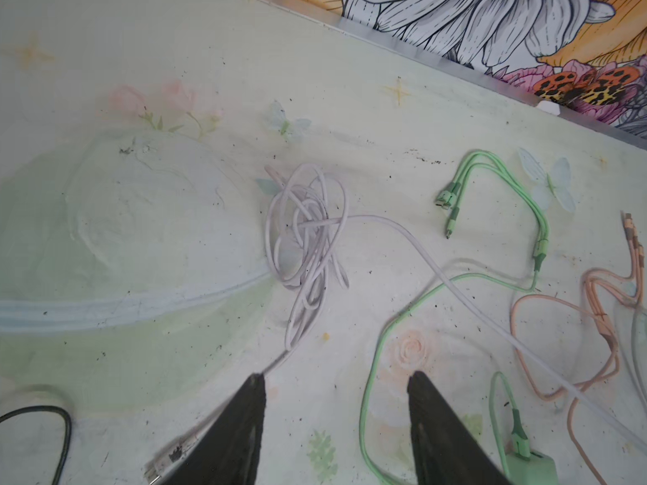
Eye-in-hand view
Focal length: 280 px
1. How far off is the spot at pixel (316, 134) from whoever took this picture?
Roughly 28.0 centimetres.
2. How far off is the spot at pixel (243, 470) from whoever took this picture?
Roughly 8.1 centimetres.
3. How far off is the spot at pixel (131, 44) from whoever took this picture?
Roughly 24.3 centimetres.
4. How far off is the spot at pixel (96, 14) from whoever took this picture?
Roughly 24.0 centimetres.
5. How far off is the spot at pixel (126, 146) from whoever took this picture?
Roughly 22.9 centimetres.
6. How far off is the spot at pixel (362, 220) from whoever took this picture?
Roughly 27.7 centimetres.
